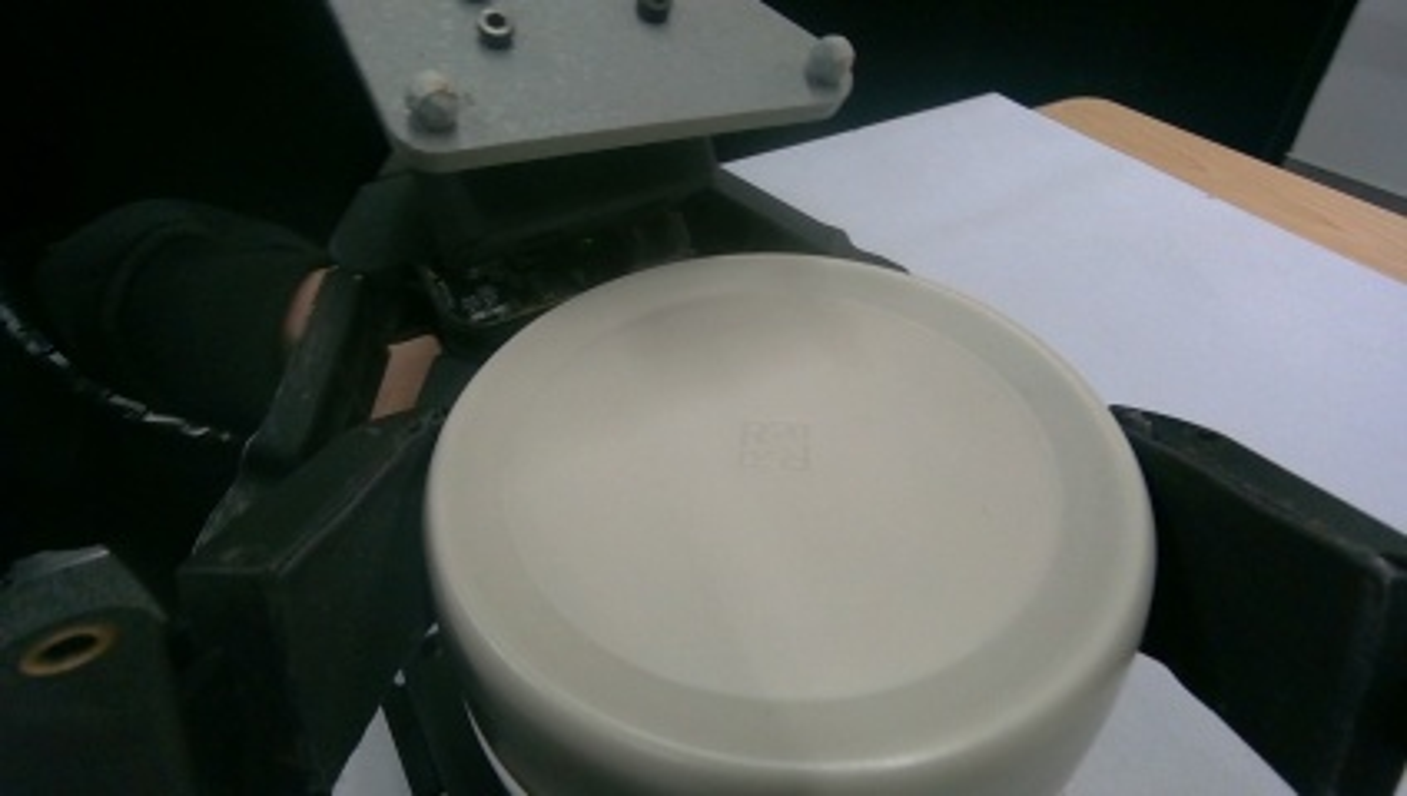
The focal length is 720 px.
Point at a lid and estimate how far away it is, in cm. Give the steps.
Pixel: (788, 532)
Opposite edges: (429, 522), (1149, 522)
Size in the image = 1149 - 429 = 720 px
Real size: about 7.3 cm
Depth = focal length * real size / size in the image = 720 * 7.3 / 720 = 7.3 cm
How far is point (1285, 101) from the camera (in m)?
1.490
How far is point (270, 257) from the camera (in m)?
0.224
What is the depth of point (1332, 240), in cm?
41.4
